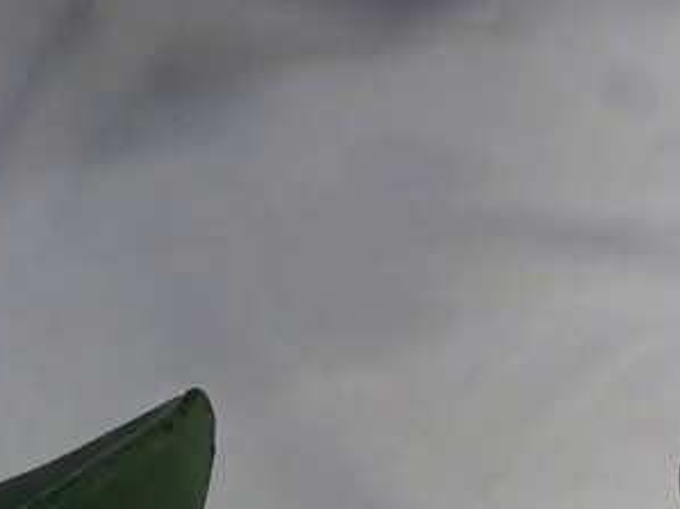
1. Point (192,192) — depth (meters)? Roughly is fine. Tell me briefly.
The depth of point (192,192) is 0.22 m.
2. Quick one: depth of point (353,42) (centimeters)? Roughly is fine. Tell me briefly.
Seen from the camera, point (353,42) lies at a depth of 22 cm.
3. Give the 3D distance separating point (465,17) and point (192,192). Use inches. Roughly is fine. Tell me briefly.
As the crow flies, point (465,17) to point (192,192) is 3 in.
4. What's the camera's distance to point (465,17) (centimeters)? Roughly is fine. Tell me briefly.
From the lens, point (465,17) is about 23 cm away.
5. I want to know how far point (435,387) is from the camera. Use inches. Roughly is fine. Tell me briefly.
The z-distance from the camera to point (435,387) is 11 in.
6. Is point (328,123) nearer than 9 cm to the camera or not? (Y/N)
N.
